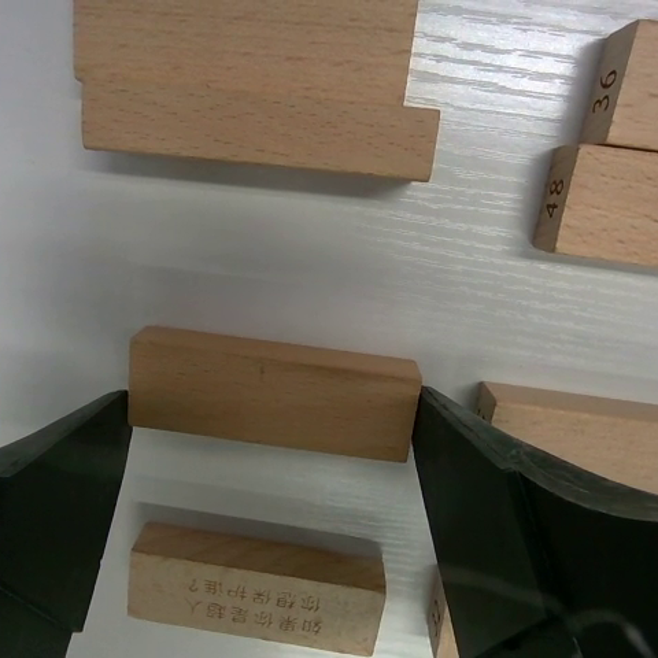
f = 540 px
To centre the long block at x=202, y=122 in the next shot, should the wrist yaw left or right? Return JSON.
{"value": "left"}

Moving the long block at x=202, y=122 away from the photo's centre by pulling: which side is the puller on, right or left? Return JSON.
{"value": "left"}

